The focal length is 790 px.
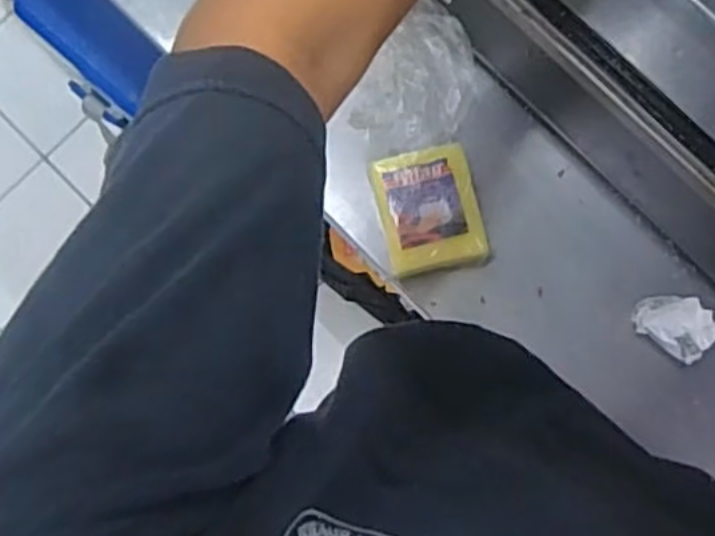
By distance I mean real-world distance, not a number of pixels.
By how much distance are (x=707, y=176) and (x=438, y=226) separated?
21.0 cm

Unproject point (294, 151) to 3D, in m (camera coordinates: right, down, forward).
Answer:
(-0.021, -0.038, 0.257)

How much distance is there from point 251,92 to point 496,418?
9.59 inches

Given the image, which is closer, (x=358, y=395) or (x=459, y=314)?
(x=358, y=395)

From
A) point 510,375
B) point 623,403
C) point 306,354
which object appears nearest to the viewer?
point 306,354

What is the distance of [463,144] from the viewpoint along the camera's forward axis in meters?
0.704

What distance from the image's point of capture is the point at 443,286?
687mm

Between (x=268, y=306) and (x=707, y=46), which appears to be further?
(x=707, y=46)

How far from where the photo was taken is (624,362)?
0.674 metres

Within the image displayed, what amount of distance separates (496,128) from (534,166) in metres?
0.047

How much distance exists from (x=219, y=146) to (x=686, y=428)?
21.46 inches

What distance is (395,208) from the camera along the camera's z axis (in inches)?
26.43

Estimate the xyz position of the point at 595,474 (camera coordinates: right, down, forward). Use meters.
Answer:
(0.123, 0.107, 0.410)

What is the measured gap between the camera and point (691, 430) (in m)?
0.654

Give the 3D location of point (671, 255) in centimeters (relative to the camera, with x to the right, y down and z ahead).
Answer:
(27.2, -1.1, 68.8)

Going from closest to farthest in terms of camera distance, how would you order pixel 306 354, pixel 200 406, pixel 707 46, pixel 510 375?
pixel 200 406 → pixel 306 354 → pixel 510 375 → pixel 707 46

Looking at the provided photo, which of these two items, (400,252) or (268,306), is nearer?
(268,306)

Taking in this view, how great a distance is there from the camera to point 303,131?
0.265 metres

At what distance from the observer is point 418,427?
1.230 feet

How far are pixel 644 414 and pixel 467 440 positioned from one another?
342 millimetres

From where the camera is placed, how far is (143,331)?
0.664ft

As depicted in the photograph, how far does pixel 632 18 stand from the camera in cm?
60.5

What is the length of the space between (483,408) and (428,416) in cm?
4.9
